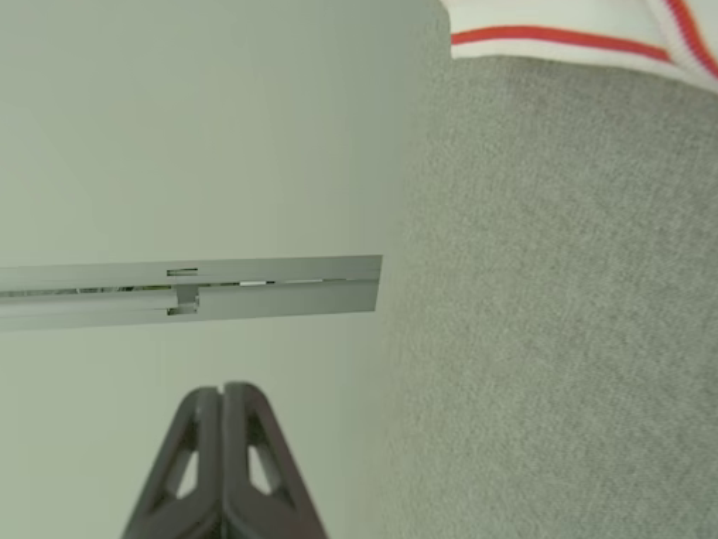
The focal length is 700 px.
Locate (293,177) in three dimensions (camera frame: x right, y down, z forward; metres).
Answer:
(-0.072, -0.100, 0.774)

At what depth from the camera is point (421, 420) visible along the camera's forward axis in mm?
387

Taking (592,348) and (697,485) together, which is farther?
(592,348)

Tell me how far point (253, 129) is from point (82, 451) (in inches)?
18.02

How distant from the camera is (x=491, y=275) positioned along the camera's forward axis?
1.014 feet

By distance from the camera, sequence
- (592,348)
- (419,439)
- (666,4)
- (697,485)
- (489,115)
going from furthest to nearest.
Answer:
(419,439) > (489,115) > (592,348) > (697,485) > (666,4)

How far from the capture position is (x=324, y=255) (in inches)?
32.35

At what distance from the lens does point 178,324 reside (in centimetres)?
79.8

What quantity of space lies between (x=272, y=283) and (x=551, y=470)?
22.91 inches

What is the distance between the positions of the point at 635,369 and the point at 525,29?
10.0 cm

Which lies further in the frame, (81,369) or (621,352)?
(81,369)

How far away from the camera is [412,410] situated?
1.328 ft

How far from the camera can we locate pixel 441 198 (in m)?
0.369

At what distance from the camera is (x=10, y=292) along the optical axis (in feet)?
2.423

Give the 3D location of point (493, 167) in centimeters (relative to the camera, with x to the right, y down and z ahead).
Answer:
(5.2, -4.0, 30.7)

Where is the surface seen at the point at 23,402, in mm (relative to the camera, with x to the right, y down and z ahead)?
(-406, 160, 783)

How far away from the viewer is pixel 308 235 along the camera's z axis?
80.7 cm

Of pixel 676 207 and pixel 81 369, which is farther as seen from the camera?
pixel 81 369

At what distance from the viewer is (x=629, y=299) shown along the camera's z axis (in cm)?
22.0

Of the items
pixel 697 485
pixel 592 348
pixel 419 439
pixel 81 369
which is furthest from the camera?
pixel 81 369

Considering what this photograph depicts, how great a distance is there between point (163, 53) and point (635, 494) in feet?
2.003

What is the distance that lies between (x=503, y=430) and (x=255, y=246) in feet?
1.779

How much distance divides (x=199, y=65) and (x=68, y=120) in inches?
5.70
